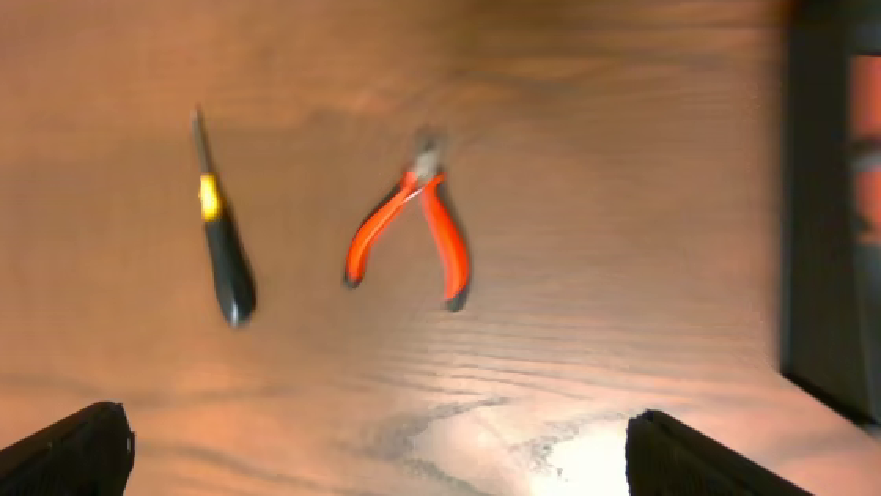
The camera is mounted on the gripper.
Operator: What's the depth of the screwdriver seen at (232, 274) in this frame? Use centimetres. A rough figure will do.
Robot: 35 centimetres.
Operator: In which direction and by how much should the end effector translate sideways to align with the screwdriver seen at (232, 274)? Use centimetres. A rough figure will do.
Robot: Left 10 centimetres.
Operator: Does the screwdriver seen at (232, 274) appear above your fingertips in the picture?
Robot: Yes.
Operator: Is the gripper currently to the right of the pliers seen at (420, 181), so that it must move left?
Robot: No.
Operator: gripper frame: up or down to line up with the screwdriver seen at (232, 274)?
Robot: Down.
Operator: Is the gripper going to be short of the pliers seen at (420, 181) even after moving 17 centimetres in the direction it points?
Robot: Yes.
